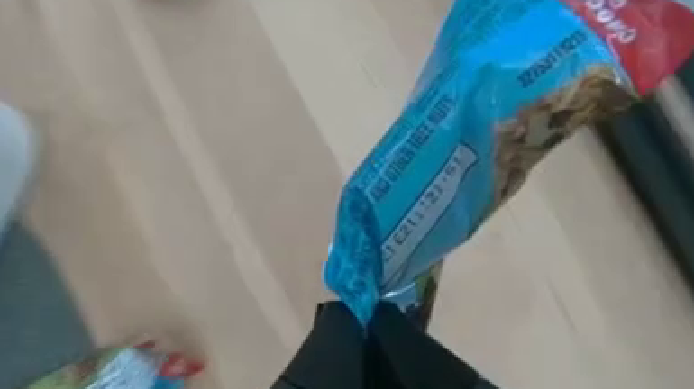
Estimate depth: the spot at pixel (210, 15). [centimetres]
~26.1 centimetres
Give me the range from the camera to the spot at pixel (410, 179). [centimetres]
~9.8 centimetres
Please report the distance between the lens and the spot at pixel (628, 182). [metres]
~0.245 metres
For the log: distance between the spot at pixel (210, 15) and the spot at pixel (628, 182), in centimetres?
~19.1 centimetres
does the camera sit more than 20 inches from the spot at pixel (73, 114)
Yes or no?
no
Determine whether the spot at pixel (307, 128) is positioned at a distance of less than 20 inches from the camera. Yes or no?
yes
